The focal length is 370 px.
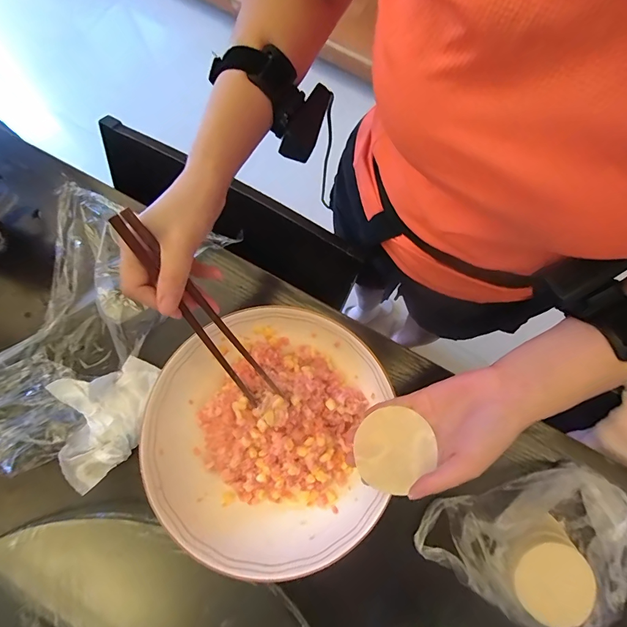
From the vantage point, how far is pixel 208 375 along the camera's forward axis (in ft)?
1.452

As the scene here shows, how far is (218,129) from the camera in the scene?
0.291 metres

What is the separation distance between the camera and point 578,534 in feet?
1.391

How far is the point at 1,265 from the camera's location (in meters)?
0.544

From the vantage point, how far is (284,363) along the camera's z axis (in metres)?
0.431

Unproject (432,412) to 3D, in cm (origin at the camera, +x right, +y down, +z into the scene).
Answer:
(10.6, 8.8, 32.9)

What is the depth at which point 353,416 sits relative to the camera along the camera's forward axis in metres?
0.419

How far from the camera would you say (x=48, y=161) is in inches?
26.10

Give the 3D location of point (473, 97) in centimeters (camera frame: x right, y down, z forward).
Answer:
(8.4, -11.3, 19.2)

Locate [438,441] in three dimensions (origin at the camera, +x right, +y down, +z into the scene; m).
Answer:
(0.108, 0.110, 0.321)

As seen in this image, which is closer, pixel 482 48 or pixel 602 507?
pixel 482 48

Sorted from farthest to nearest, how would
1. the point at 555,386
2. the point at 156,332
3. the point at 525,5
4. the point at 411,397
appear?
the point at 156,332 > the point at 411,397 > the point at 555,386 > the point at 525,5

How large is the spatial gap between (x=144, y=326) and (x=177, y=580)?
0.945ft

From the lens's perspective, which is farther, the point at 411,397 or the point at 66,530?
the point at 66,530

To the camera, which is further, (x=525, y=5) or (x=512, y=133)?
(x=512, y=133)

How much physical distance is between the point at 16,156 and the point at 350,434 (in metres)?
0.734

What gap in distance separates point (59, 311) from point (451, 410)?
464 millimetres

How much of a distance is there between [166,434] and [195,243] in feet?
0.740

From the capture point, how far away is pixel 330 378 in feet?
1.429

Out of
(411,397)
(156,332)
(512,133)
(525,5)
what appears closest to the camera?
(525,5)

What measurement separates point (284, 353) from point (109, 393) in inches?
8.51

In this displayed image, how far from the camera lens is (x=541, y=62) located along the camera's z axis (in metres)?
0.169

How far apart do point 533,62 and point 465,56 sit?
3.1 centimetres
